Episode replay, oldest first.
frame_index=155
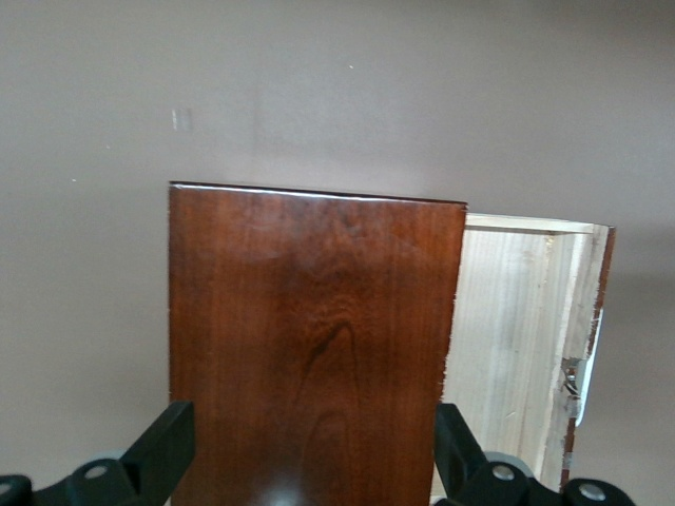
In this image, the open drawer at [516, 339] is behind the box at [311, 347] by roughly 109 millimeters.
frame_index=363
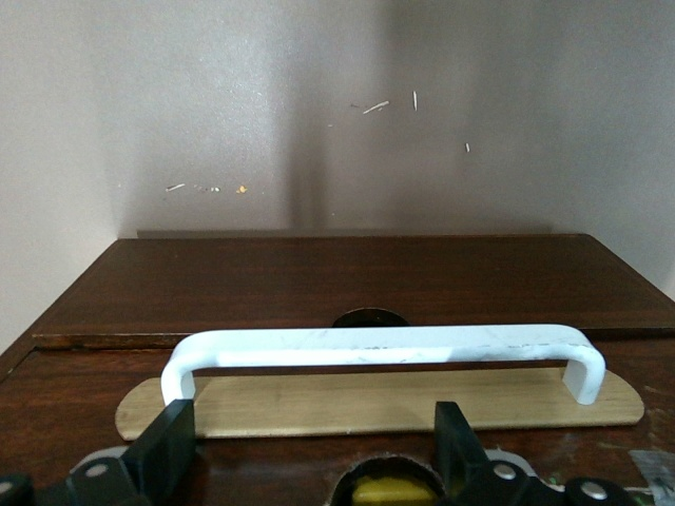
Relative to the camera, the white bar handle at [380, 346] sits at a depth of 143 millimeters.
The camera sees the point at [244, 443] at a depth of 146 millimeters.
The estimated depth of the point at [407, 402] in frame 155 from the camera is 384 millimeters.
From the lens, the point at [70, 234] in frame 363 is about 288 millimeters away.
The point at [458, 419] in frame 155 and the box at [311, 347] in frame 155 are 250 millimeters apart.
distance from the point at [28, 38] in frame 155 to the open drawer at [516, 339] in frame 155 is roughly 701 millimeters
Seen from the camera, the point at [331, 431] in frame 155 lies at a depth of 386 millimeters.
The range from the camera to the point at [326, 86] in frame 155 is 530 millimeters.
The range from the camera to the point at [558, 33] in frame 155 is 530 millimeters.
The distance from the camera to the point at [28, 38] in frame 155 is 506 millimeters.
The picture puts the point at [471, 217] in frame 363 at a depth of 292 millimeters.
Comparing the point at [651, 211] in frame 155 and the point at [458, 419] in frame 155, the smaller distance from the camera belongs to the point at [458, 419] in frame 155.
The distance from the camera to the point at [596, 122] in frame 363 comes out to 262 millimeters.
